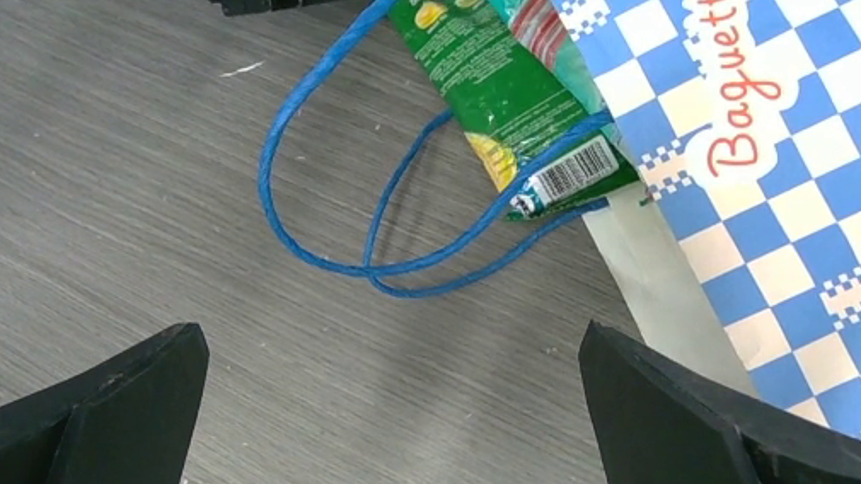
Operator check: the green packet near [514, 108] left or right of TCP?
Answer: Right
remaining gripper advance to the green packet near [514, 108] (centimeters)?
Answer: About 15.5 centimeters
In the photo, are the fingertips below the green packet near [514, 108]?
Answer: Yes
